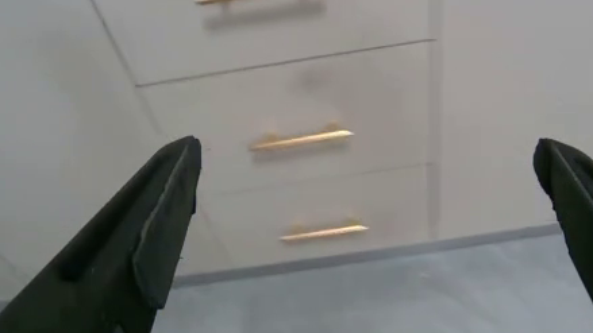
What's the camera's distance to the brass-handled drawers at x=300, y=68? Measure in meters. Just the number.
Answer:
0.633
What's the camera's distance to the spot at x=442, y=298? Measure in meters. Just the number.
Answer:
0.905
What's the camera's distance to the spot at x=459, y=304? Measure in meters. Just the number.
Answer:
0.891
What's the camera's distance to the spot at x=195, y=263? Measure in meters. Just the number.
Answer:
0.968
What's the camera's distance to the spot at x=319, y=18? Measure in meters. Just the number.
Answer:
0.582
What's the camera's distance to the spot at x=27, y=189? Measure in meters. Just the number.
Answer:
0.793
